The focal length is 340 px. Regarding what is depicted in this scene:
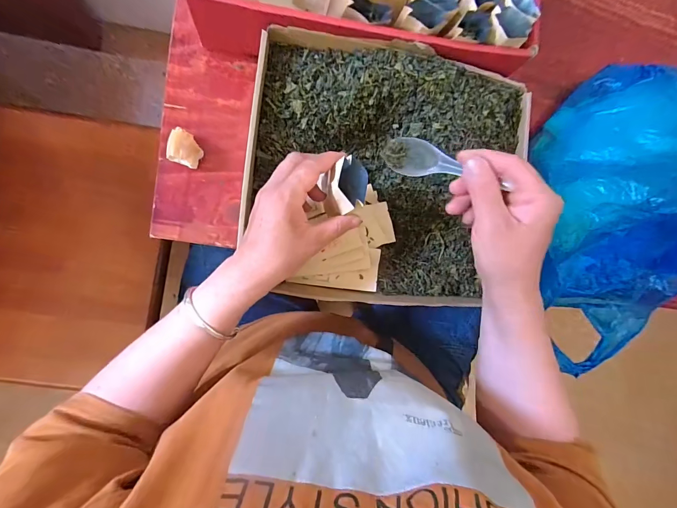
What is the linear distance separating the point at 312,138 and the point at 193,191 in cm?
16.1

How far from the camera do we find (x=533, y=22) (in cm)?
38.0

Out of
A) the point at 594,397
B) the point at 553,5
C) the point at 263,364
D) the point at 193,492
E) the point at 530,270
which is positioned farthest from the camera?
the point at 594,397

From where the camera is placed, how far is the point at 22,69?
0.932 metres

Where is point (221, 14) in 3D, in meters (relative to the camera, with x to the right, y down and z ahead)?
(-0.132, -0.271, 0.383)

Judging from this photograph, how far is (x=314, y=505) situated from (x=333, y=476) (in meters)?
0.023

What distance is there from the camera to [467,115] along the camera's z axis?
383 mm

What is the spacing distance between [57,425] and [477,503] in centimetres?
31.6

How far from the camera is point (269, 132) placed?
14.99 inches

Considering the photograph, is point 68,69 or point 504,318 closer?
point 504,318

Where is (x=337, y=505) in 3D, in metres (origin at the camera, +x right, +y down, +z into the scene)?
(-0.001, 0.152, 0.204)

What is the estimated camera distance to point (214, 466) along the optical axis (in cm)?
21.4

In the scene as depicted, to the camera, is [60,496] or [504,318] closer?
[60,496]

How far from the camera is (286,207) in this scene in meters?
0.295

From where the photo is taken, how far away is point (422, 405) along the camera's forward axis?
0.944 feet

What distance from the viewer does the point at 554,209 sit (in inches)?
10.54

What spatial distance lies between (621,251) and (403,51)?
0.392 metres

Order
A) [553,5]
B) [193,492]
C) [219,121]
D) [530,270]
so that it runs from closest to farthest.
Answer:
[193,492], [530,270], [219,121], [553,5]

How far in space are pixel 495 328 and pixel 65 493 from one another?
357 mm

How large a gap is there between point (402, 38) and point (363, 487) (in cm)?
41.9

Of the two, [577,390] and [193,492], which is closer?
[193,492]

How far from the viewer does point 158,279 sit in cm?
53.8

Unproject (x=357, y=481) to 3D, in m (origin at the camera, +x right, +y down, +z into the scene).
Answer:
(0.012, 0.148, 0.220)
